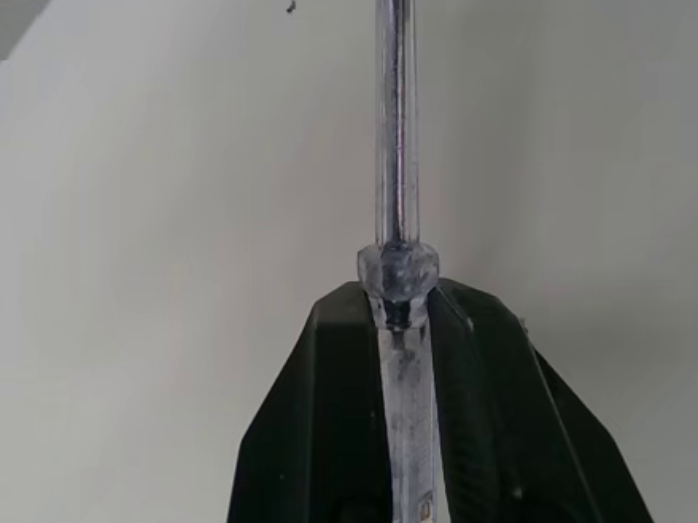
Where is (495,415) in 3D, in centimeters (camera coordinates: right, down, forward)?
(1.5, 1.6, 6.6)

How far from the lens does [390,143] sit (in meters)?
0.100

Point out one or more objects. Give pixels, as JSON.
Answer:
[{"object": "clear screwdriver", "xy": [391, 96]}]

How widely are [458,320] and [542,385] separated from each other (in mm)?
15

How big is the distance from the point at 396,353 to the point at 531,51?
0.210ft

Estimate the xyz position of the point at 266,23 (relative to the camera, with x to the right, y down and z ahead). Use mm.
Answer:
(-17, -51, 131)

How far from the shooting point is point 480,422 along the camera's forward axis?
2.66 inches

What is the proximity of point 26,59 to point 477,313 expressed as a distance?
128 millimetres

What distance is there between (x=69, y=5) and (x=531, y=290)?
0.123 metres

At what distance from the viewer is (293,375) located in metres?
0.075

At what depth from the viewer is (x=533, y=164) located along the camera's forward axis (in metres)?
0.126

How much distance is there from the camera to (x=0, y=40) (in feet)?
0.486

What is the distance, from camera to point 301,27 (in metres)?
0.127

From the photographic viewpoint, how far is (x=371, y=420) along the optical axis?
0.216 feet

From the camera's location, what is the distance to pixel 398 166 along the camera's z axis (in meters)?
0.099
